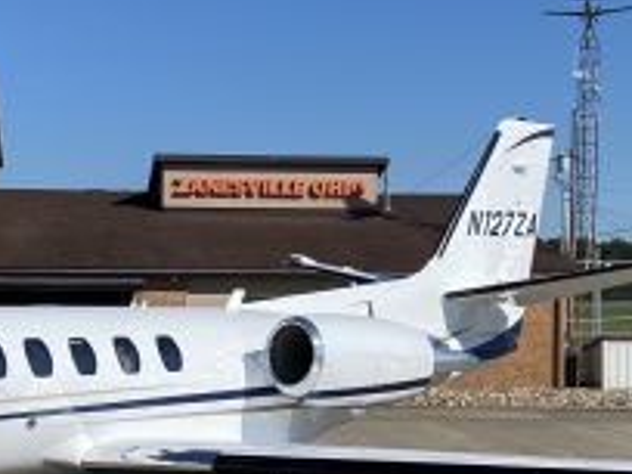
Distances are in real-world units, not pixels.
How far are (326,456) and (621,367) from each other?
21248 mm

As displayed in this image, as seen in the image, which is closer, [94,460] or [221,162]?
[94,460]

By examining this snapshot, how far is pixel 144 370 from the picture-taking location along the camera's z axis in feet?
40.5

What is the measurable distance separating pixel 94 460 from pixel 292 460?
2.03m

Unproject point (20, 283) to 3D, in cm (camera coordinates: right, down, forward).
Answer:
(-648, 101, 2751)

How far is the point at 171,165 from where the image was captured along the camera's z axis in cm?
3357

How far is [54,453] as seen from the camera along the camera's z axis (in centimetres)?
1144

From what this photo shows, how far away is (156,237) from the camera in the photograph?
101 ft

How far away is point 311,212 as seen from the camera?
33801mm

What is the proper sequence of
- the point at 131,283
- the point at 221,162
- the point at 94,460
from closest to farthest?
the point at 94,460
the point at 131,283
the point at 221,162

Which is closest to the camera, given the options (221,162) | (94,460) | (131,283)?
(94,460)

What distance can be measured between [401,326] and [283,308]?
4.60 ft

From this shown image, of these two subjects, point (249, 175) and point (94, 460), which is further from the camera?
point (249, 175)

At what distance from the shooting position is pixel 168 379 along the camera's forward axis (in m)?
12.5

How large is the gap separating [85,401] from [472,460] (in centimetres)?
370

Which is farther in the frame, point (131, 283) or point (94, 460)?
point (131, 283)

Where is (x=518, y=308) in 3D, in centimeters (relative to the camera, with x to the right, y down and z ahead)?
(253, 92, 1659)

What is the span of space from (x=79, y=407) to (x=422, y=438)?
10485 mm

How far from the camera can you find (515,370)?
100.0 ft

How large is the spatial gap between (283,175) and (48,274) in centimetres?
826

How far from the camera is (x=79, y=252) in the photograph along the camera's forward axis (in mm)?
28812

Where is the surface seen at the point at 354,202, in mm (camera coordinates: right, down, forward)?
(961, -874, 34042)

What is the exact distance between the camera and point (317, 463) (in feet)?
34.5
